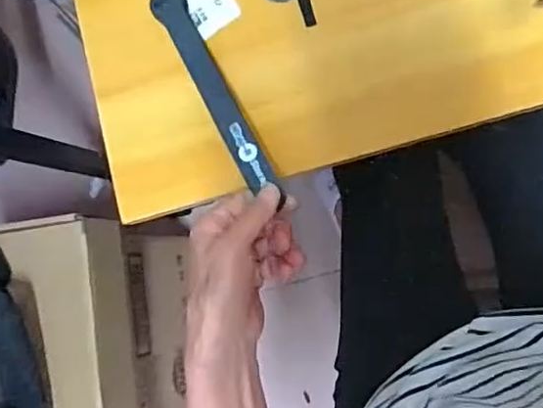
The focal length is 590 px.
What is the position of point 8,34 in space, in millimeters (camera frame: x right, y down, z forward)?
(-460, -302, 1130)

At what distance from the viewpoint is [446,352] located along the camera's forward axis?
1.486 ft

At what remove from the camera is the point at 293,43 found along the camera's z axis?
0.450 metres

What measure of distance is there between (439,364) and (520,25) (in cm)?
26.0

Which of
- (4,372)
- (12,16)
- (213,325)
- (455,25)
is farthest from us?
(12,16)

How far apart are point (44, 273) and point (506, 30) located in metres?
0.527

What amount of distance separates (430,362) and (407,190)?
6.76 inches

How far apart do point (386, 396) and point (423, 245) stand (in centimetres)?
16.2

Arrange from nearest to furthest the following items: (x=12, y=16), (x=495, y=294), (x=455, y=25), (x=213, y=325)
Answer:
1. (x=213, y=325)
2. (x=455, y=25)
3. (x=495, y=294)
4. (x=12, y=16)

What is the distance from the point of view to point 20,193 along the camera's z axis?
1228 millimetres

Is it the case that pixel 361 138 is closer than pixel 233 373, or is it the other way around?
pixel 233 373

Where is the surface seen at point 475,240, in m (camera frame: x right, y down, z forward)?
(0.197, 0.035, 0.541)

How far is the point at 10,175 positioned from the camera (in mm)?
1201

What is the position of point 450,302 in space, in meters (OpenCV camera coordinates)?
(0.175, 0.096, 0.546)

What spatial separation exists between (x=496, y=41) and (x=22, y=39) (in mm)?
970

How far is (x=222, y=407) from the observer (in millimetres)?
367

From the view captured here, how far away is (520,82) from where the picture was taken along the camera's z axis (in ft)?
1.310

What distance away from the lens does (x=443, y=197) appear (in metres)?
0.546

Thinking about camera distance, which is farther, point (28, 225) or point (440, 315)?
point (28, 225)

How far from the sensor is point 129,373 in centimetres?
69.4

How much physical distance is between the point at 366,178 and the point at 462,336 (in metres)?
0.173

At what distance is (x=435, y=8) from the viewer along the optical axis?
1.374 ft

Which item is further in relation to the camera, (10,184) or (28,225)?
(10,184)
